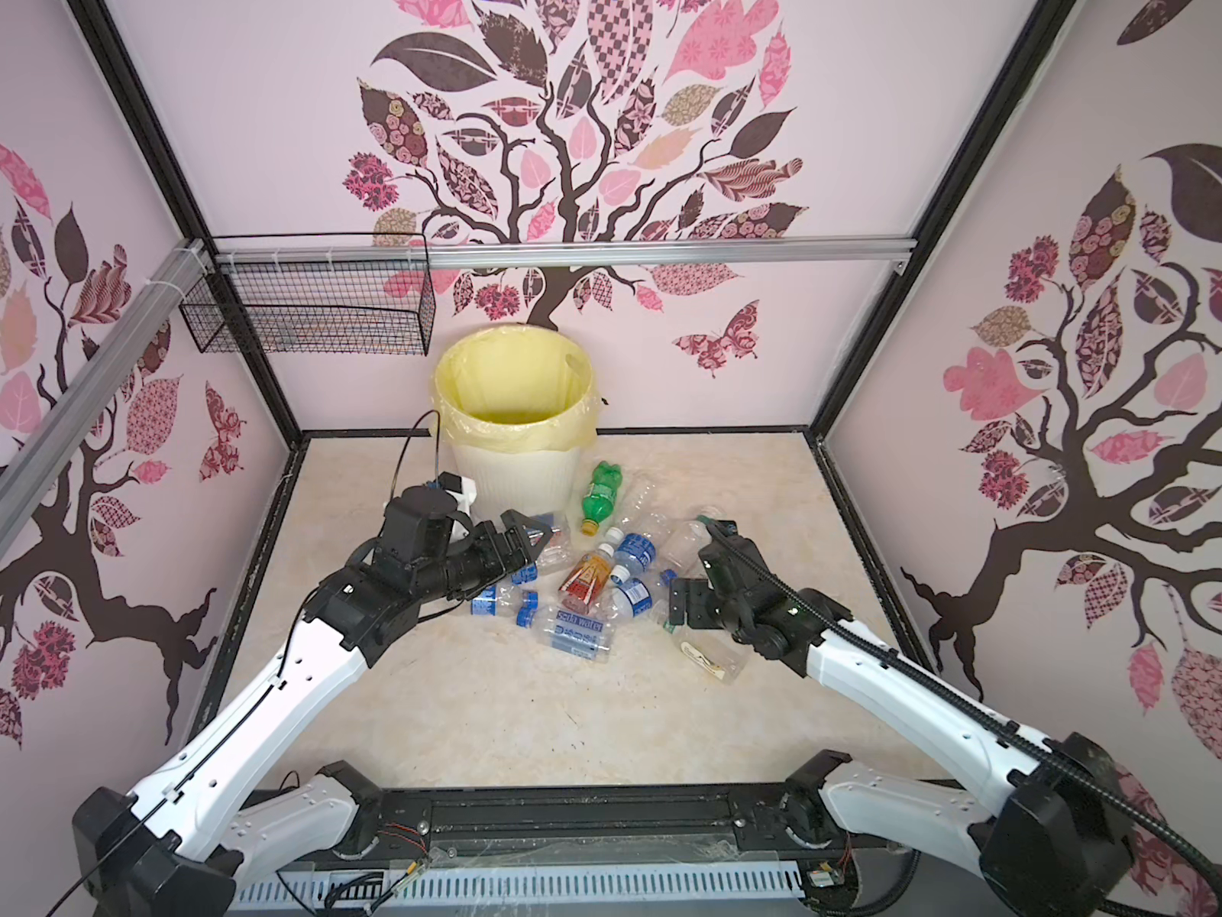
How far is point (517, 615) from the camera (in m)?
0.916
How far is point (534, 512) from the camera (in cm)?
102.7
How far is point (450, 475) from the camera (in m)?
0.683
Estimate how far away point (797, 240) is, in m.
0.948
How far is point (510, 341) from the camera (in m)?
1.002
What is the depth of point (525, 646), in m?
0.917
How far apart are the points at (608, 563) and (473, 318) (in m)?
0.529
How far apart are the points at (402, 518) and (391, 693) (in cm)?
48.5
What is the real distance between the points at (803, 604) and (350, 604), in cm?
44.4
